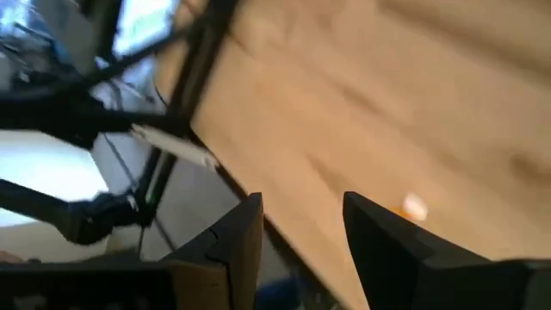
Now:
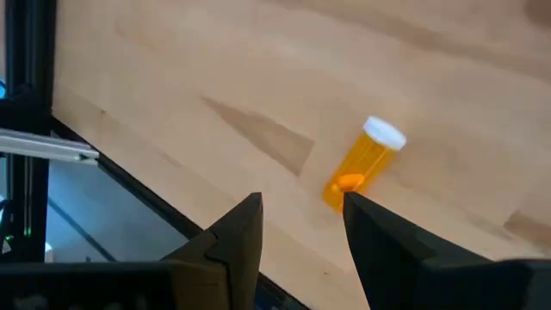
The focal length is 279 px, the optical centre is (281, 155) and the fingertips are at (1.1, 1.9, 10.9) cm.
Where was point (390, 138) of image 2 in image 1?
[417, 212]
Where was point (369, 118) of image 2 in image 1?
[408, 195]
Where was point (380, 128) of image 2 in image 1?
[412, 205]
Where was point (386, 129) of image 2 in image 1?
[416, 206]
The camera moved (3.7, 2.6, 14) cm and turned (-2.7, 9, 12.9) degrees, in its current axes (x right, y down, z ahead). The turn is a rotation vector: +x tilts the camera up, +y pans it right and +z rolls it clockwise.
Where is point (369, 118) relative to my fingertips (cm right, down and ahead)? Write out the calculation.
Same point in image 1: (408, 195)
Lens distortion: small
Without the rotation = (408, 195) rotated by (2.7, -9, -12.9) degrees = (362, 157)
Disparity in y = 157 - 118 = 39 px
Pixels from centre = 157 - 155 = 2 px
Depth = (focal length * move down - pixels from centre * move ahead) / disparity = (279 * 2.6 - 2 * 14) / 39 = (725.4 - 28) / 39 = 697.4 / 39 = 17.9 cm
Right of the camera = (x - centre x) * depth / focal length = (369 - 281) * 17.9 / 279 = 5.6 cm
Down from the camera = (y - centre y) * depth / focal length = (118 - 155) * 17.9 / 279 = -2.4 cm
From the fingertips = (right, down, depth) - fingertips = (5.6, -2.4, 17.9) - (1.1, 1.9, 10.9) = (4.5, -4.3, 7.0) cm
Between the fingers? no
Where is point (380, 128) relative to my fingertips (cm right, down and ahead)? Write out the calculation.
Same point in image 1: (412, 205)
Lens distortion: small
Without the rotation = (412, 205) rotated by (2.7, -9, -12.9) degrees = (367, 165)
Disparity in y = 165 - 128 = 37 px
Pixels from centre = 165 - 155 = 10 px
Depth = (focal length * move down - pixels from centre * move ahead) / disparity = (279 * 2.6 - 10 * 14) / 37 = (725.4 - 140) / 37 = 585.4 / 37 = 15.8 cm
Right of the camera = (x - centre x) * depth / focal length = (380 - 281) * 15.8 / 279 = 5.6 cm
Down from the camera = (y - centre y) * depth / focal length = (128 - 155) * 15.8 / 279 = -1.5 cm
From the fingertips = (right, down, depth) - fingertips = (5.6, -1.5, 15.8) - (1.1, 1.9, 10.9) = (4.5, -3.4, 4.9) cm
Between the fingers? no
